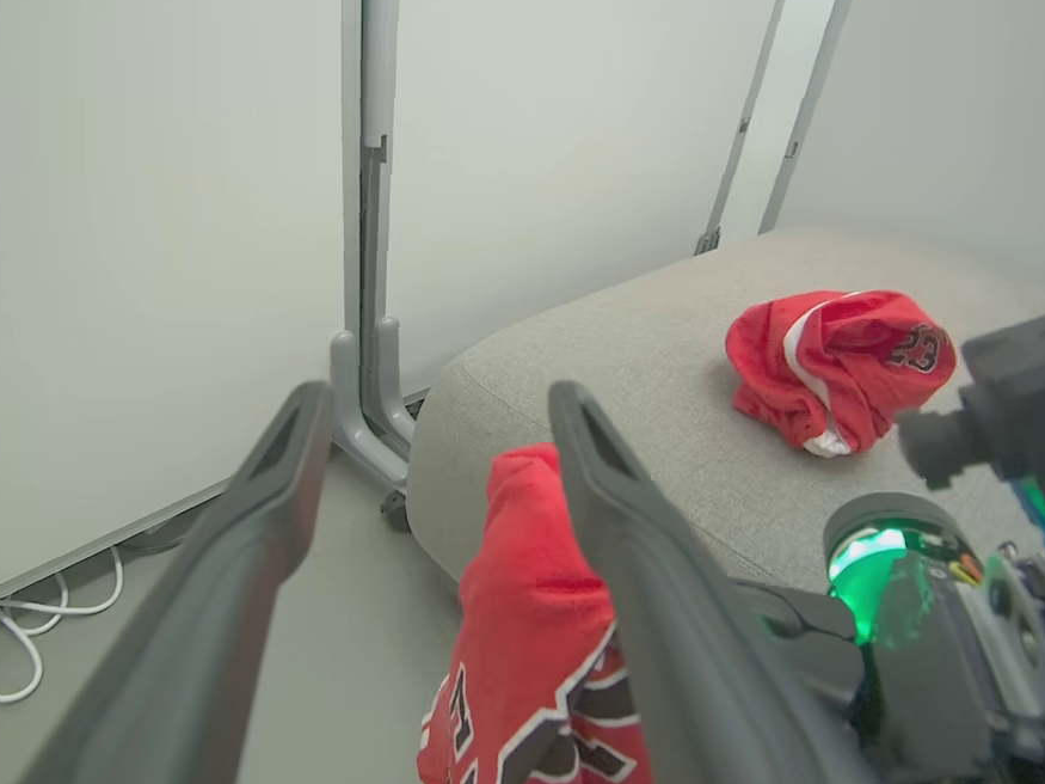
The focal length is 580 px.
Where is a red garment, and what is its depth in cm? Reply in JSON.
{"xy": [844, 359], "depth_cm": 40.9}
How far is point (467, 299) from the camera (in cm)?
98.7
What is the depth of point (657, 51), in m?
1.042
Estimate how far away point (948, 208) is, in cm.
110.9
